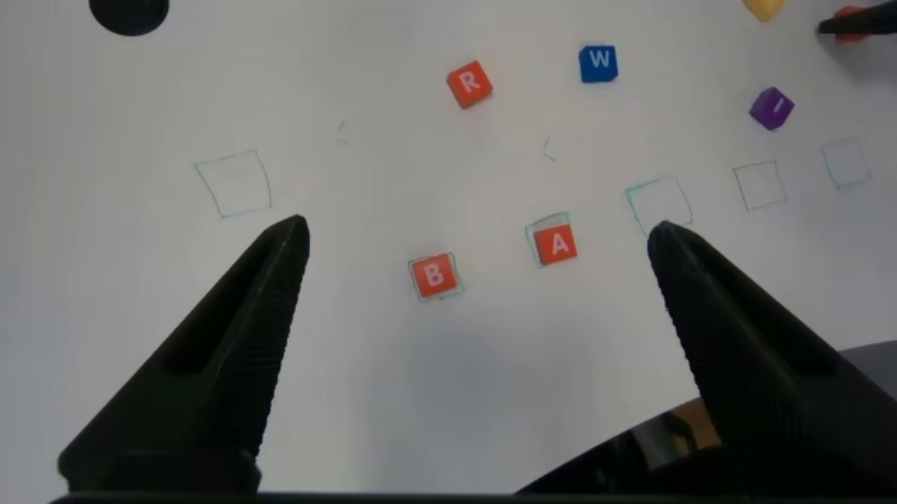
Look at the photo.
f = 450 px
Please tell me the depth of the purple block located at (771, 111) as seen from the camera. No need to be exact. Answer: Approx. 18 inches.
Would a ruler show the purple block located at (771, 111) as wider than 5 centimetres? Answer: Nope.
